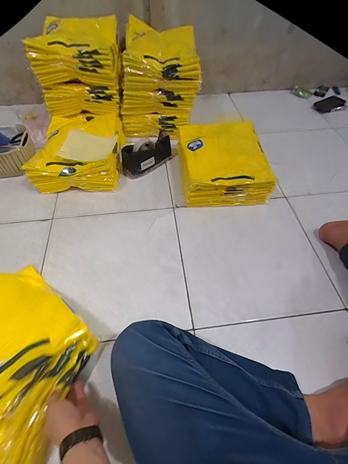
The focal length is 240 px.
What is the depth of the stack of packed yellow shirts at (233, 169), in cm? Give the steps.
Opposite edges: (182, 178), (276, 179)
True size ≈ 33.4 cm
Apparent size = √((276 - 182)² + (179 - 178)²) = 94 px
Depth = focal length × true size / apparent size = 240 × 33.4 / 94 = 85.3 cm
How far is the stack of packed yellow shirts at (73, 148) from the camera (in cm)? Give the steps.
Opposite edges: (21, 167), (119, 167)
True size ≈ 35.7 cm
Apparent size = 119 - 21 = 98 px
Depth = focal length × true size / apparent size = 240 × 35.7 / 98 = 87.4 cm
